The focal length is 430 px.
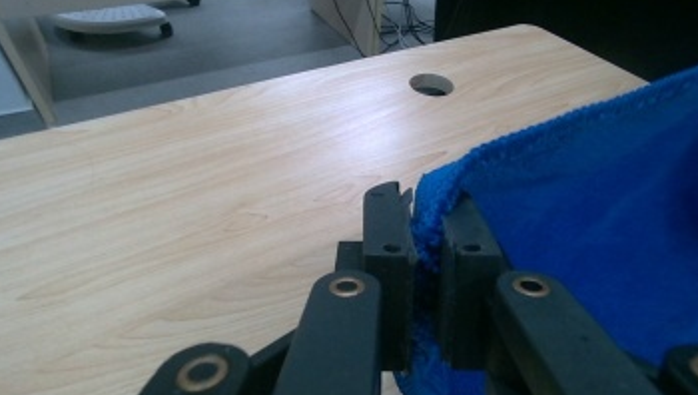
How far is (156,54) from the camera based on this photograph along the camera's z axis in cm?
166.0

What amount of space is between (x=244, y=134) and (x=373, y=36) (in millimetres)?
1450

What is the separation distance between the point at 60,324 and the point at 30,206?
0.373ft

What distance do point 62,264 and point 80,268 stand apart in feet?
0.043

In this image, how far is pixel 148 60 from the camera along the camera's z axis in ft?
5.358

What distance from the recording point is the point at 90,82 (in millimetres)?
1506

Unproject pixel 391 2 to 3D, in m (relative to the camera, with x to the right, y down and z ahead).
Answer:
(0.219, -0.987, 2.165)

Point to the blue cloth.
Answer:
(647, 216)

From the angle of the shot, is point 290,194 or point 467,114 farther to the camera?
point 467,114

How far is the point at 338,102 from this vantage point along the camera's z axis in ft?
1.442

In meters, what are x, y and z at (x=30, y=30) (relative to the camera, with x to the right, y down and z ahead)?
(-1.077, -0.565, 1.493)

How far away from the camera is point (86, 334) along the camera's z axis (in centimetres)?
25.4

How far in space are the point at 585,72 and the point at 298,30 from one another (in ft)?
5.150

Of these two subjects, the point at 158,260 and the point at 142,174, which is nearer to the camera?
the point at 158,260

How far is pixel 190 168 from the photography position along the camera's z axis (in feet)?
1.178

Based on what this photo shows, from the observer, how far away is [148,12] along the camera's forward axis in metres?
1.694

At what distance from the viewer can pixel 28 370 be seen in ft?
0.781

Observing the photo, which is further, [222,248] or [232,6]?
[232,6]
